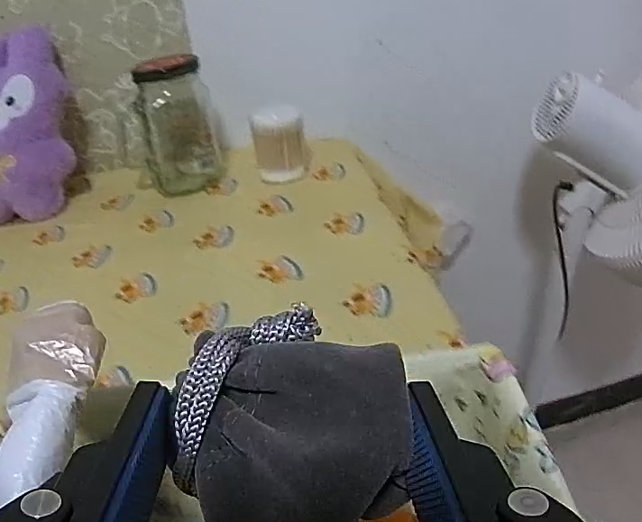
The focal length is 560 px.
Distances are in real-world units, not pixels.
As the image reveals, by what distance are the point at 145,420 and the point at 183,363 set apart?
0.858 feet

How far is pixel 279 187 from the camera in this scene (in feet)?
1.89

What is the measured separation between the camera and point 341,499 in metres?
0.10

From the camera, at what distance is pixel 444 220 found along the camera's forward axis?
0.79m

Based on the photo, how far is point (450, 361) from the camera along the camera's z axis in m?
0.20

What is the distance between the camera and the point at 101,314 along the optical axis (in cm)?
40.7

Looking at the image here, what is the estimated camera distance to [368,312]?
1.273 ft

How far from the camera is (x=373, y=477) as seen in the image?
97 millimetres

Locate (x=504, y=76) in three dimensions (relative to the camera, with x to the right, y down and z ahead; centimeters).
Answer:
(24.9, -24.6, 69.1)

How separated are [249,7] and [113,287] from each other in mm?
368

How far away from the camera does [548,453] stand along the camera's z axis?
158 millimetres

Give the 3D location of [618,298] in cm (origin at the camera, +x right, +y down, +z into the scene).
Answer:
(57.1, 7.3, 95.9)

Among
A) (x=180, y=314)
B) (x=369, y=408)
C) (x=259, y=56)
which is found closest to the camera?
(x=369, y=408)

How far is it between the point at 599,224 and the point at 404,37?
336mm

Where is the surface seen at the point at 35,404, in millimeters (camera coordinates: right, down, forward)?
(-79, 40, 137)

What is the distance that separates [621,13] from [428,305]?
1.951ft

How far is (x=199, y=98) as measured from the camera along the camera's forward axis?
21.33 inches

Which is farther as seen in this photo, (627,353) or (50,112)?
(627,353)

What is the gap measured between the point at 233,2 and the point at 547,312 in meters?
0.72

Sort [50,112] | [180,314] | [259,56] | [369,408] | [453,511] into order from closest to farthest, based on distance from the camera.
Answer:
[453,511] → [369,408] → [180,314] → [50,112] → [259,56]

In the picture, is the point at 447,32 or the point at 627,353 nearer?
the point at 447,32

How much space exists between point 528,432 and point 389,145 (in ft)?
1.93

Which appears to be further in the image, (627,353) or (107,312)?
(627,353)
